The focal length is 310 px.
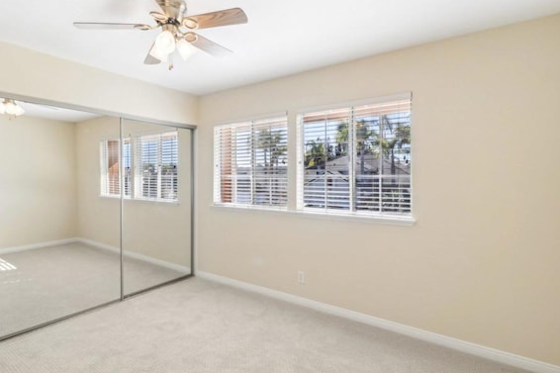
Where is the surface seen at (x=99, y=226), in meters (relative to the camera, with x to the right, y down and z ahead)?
(-2.02, 0.44, 3.41)

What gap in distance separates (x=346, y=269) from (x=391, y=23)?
2.21 meters

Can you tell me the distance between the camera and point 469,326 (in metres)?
2.48

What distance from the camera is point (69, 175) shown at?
3196 millimetres

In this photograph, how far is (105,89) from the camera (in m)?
3.27

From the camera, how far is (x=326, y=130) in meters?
3.21

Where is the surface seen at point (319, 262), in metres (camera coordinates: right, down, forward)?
(0.41, 0.80, 3.25)

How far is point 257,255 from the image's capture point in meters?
3.73

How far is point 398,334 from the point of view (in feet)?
9.05

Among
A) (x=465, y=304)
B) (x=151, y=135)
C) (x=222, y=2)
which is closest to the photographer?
(x=222, y=2)

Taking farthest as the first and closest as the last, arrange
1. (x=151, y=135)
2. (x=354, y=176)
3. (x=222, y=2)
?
(x=151, y=135), (x=354, y=176), (x=222, y=2)

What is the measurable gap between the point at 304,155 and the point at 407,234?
1327 millimetres

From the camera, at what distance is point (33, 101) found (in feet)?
9.05

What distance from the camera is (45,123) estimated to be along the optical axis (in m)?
2.94

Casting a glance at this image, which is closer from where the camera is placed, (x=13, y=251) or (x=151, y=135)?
(x=13, y=251)

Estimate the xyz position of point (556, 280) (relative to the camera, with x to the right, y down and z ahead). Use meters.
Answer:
(1.94, 0.66, 2.17)

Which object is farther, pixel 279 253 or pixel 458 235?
pixel 279 253

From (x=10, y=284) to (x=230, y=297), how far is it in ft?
6.75

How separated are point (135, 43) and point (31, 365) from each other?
2652 mm

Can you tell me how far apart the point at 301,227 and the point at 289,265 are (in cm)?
47

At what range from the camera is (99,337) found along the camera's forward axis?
8.80 ft

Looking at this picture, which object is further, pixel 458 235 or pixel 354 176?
pixel 354 176

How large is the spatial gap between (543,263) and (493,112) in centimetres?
115
